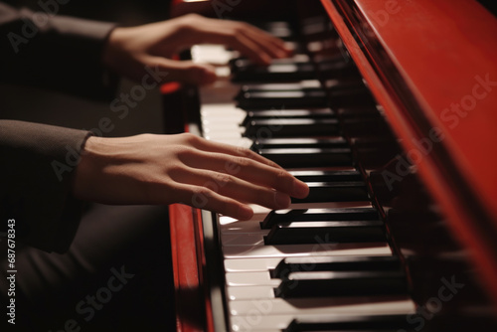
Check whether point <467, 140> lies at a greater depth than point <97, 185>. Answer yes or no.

no

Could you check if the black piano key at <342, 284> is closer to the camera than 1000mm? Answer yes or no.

yes

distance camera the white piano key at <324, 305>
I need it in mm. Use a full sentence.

The photo places the white piano key at <324, 305> at a depth of 524mm.

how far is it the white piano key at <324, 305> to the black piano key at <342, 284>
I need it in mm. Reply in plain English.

Straight-line distance, the white piano key at <324, 305> to the black piano key at <342, 284>: 21mm.

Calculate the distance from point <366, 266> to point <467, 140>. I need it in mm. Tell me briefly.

Straight-line distance, point <366, 266> to point <467, 140>: 121mm.

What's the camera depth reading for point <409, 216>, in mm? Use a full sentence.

Relative to the camera, point <409, 216> sits at a depth of 532mm.

